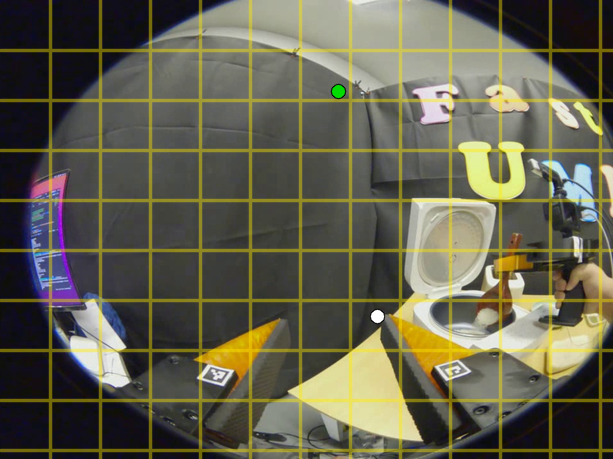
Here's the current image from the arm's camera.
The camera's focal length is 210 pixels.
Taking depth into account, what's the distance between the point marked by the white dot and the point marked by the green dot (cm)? 168.7
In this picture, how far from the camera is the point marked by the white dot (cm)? 117.4
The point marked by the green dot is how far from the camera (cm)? 99.9
